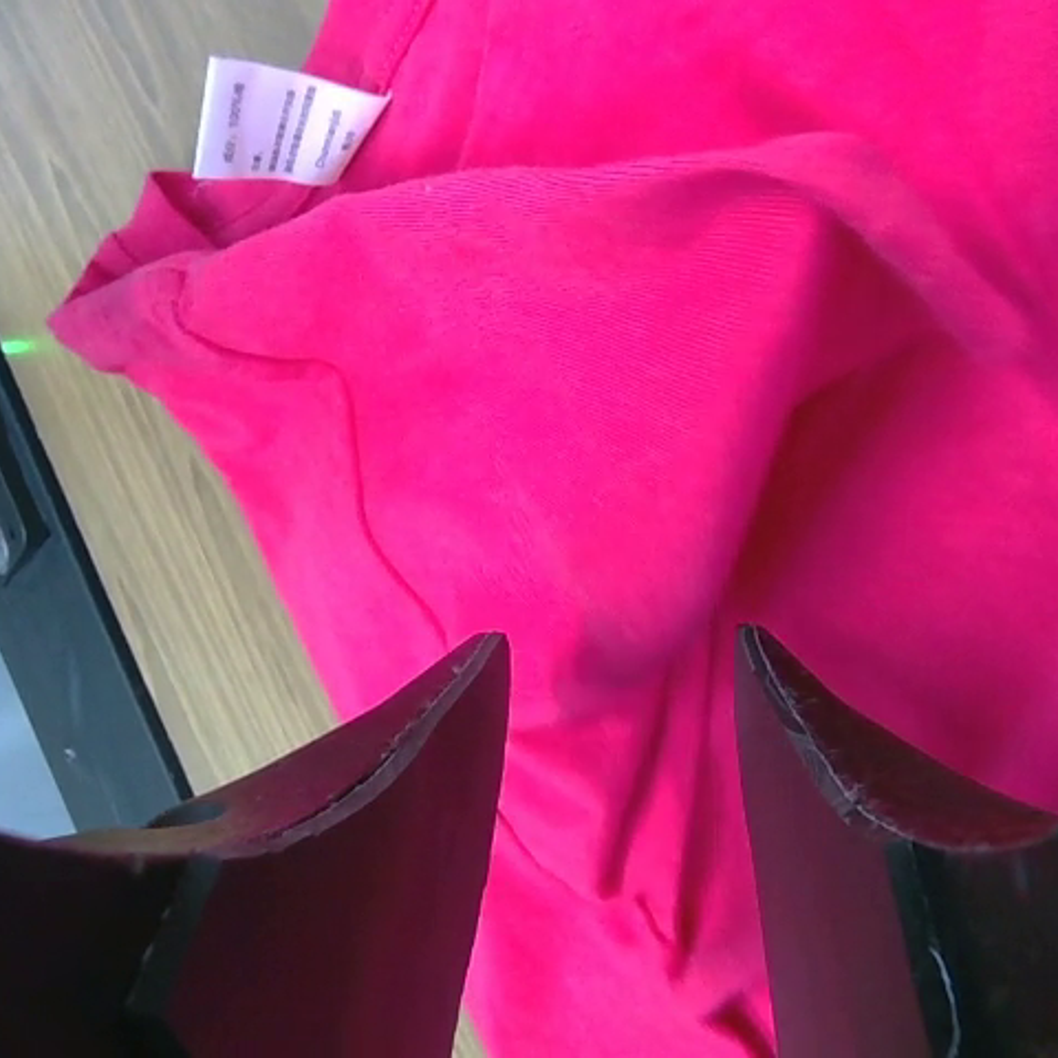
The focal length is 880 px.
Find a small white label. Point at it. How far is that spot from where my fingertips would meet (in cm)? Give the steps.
Where the fingertips would meet: at (619, 648), depth: about 14.9 cm
Small white label: at (276, 122), depth: about 18.4 cm
Ahead = object depth - fingertip depth = 18.4 - 14.9 = 3.5 cm
Right of the fingertips: about -7.4 cm
Down from the fingertips: about -10.7 cm
Straight-line distance = sqrt(ahead^2 + right^2 + down^2) = sqrt(3.5^2 + (-7.4)^2 + (-10.7)^2) = 13.5 cm
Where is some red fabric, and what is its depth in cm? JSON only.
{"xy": [898, 331], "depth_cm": 13.1}
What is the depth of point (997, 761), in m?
0.14
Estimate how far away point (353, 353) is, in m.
0.19
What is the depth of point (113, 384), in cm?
31.2
